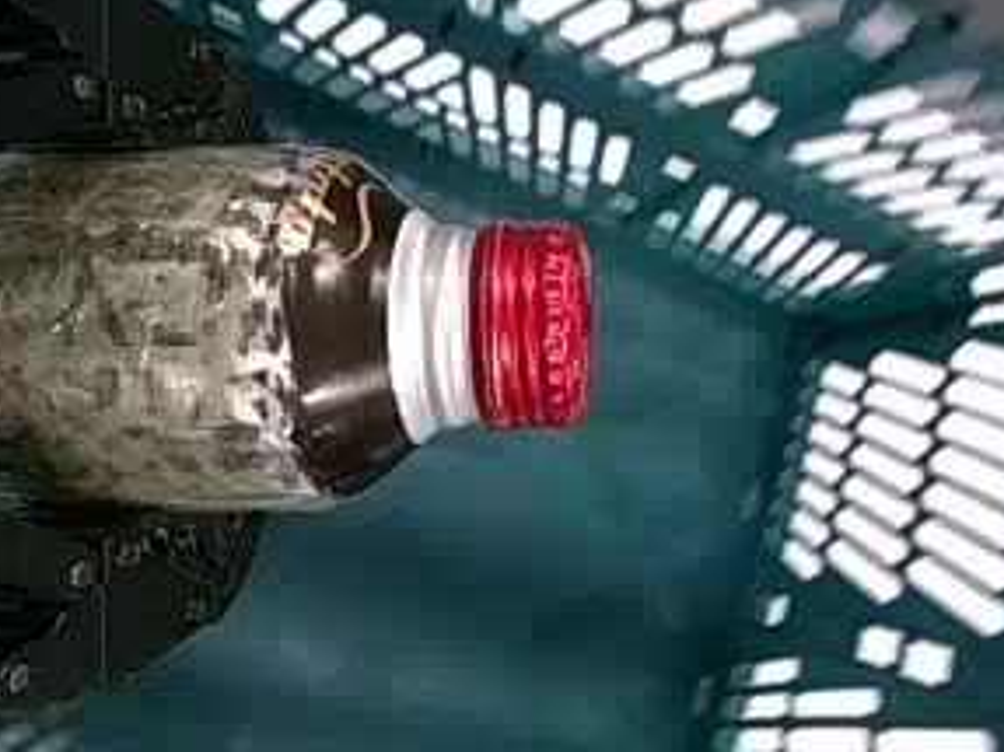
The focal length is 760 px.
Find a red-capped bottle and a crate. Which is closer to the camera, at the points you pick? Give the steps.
Red-capped bottle: pixel (208, 327), depth ≈ 12.6 cm
Crate: pixel (862, 543), depth ≈ 30.2 cm
Depths: 12.6 < 30.2
Answer: red-capped bottle
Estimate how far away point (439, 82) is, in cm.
27.5
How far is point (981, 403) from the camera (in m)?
0.28
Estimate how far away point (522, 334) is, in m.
0.14
